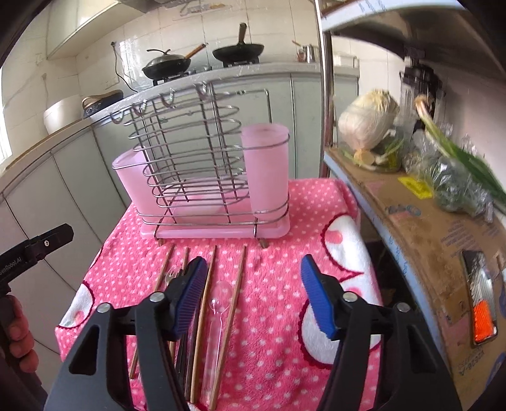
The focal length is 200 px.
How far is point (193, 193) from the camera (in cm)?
34.6
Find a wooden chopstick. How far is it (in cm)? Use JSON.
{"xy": [243, 256], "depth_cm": 28.8}
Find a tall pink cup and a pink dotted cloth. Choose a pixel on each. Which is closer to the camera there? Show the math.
Tall pink cup: pixel (266, 163), depth ≈ 22.7 cm
Pink dotted cloth: pixel (278, 364), depth ≈ 16.1 cm
Compare the depths: 16.1 < 22.7
Closer to the camera: pink dotted cloth
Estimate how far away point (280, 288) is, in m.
0.240
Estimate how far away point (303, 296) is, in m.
0.226
